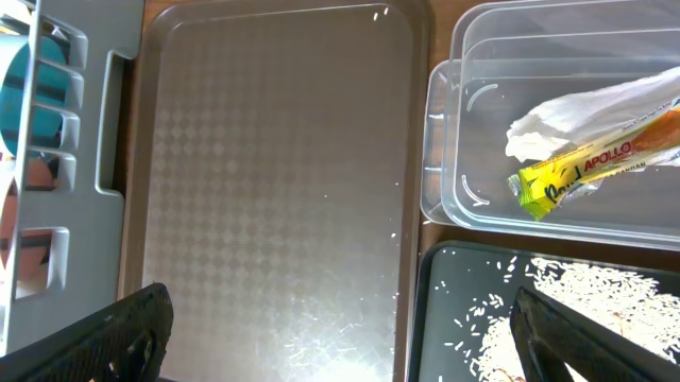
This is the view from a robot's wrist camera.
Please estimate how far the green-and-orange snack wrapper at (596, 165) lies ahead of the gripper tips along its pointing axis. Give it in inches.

5.8

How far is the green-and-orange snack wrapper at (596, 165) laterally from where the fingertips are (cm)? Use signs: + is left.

-17.6

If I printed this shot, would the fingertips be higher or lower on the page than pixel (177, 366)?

higher

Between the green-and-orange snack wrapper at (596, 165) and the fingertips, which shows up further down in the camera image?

the fingertips

